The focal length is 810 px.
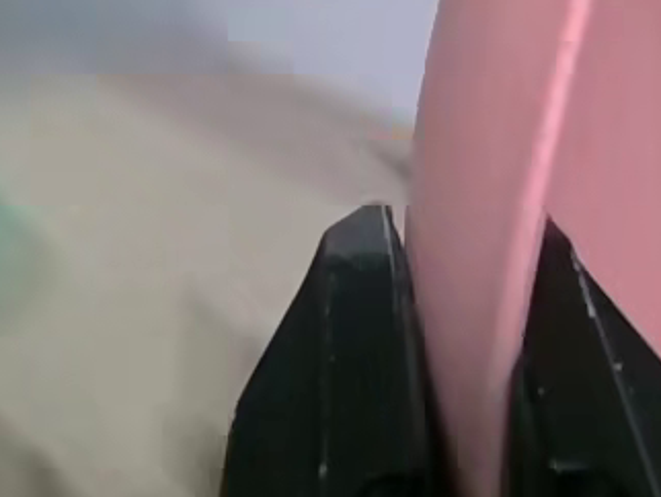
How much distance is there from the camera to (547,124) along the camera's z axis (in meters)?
0.06

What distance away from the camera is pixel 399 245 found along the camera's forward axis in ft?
0.25

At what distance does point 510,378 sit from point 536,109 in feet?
0.07

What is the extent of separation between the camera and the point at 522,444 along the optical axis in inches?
2.42

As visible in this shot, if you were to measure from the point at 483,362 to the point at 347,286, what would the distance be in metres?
0.01

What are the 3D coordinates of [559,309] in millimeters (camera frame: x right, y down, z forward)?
(18, 5, 65)

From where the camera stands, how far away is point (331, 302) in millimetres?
68

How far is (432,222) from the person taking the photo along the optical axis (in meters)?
0.07

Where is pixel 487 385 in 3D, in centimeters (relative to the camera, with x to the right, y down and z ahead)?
(1.2, 1.1, 6.5)

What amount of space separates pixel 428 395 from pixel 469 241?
0.01 meters

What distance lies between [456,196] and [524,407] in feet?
0.06

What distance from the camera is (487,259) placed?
0.212 ft

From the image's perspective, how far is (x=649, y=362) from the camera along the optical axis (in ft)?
0.21

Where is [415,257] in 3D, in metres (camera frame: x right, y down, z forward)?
(0.008, 0.001, 0.072)

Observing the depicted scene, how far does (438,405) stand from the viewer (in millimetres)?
68

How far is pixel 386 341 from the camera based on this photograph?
0.211ft
